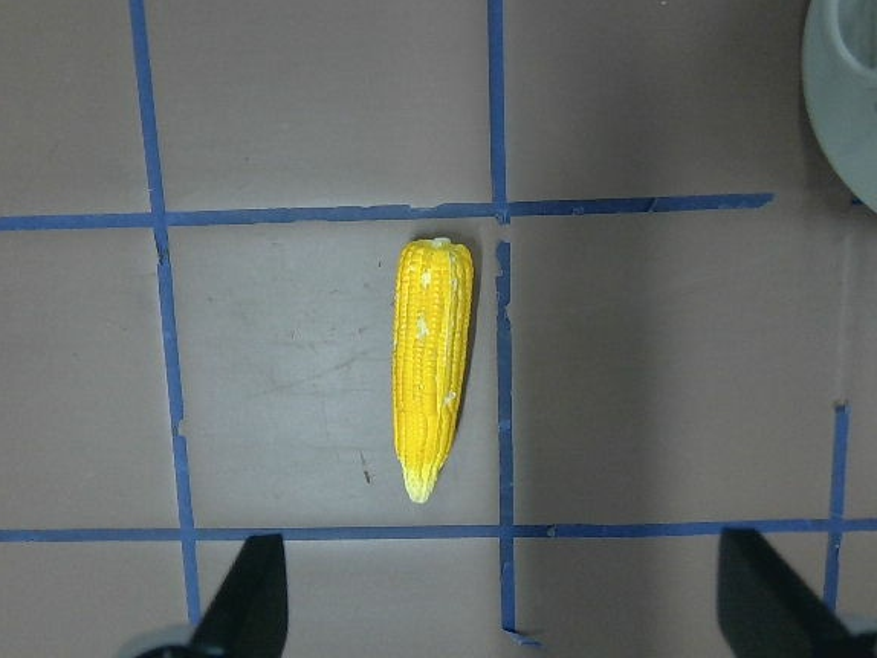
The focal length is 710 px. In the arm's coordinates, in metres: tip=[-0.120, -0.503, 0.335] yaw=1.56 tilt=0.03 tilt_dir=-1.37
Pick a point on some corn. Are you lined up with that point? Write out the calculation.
Corn: pixel (434, 275)
Spot straight below the gripper: (475, 319)
Error right in the picture ≈ -0.025 m
Error up in the picture ≈ 0.036 m
Picture right, in the arm's axes = (cos(yaw), sin(yaw)) = (cos(1.56), sin(1.56)) = (0.011, 1.000)
Picture up, in the arm's axes = (-sin(yaw), cos(yaw)) = (-1.000, 0.011)
Move = error right × picture right + error up × picture up = -0.025 × (0.011, 1.000) + 0.036 × (-1.000, 0.011) = (-0.036, -0.025) m
New position = tip + move = (-0.120, -0.503) + (-0.036, -0.025) = (-0.156, -0.528) m
Length of the move = √((-0.036)² + (-0.025)²) = 0.044 m
Lined up (within 0.02 m)? 0.044 ≥ 0.02, so no
